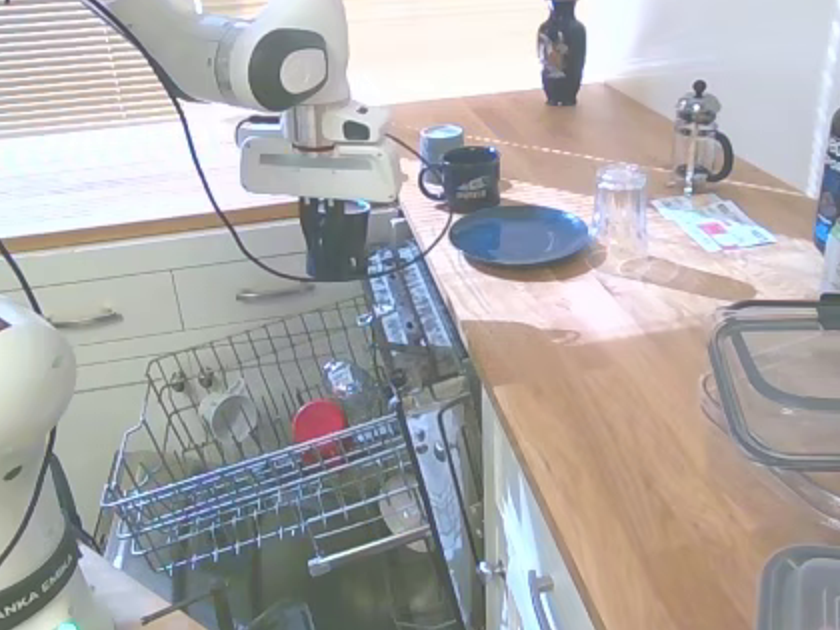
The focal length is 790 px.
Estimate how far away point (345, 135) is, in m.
0.90
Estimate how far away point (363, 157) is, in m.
0.92
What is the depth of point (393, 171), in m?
0.93
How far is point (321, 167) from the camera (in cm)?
94.2
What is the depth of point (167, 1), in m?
0.82
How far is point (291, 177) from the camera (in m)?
0.95
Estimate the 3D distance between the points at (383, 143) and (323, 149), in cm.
7.1
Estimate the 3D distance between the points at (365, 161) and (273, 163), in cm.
11.6
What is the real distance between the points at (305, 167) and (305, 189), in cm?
2.8
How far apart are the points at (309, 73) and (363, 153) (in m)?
0.13
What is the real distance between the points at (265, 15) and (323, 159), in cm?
19.1
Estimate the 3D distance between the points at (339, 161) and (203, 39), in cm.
21.0
